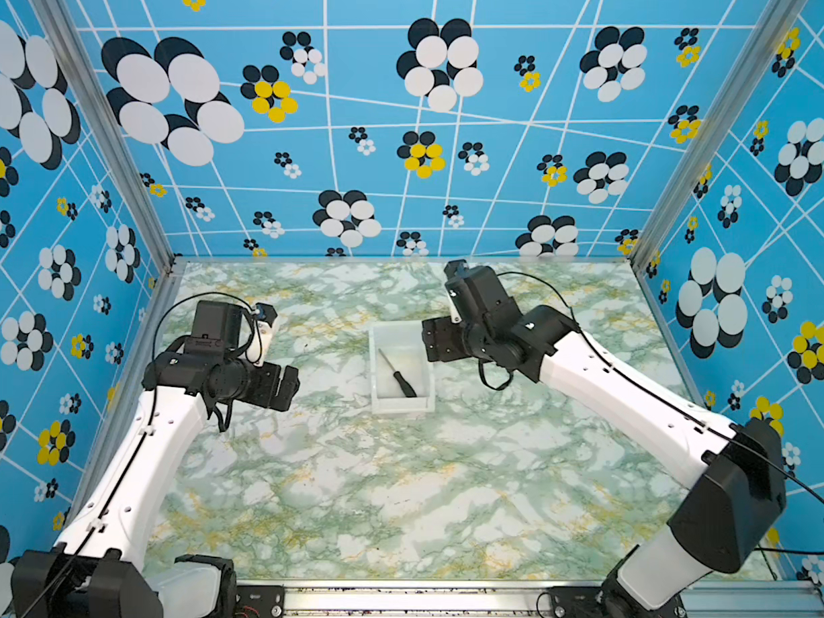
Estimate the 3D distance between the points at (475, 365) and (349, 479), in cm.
34.9
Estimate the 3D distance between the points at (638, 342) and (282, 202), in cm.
84.7
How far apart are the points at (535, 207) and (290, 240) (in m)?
0.593
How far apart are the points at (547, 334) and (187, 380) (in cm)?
40.6
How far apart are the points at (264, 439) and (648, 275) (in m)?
0.996
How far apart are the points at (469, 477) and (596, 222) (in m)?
0.683
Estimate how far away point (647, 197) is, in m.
1.124
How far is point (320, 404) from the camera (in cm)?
98.0
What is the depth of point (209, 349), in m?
0.614
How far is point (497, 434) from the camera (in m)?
0.935
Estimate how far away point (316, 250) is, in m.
1.240
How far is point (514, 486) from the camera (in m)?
0.876
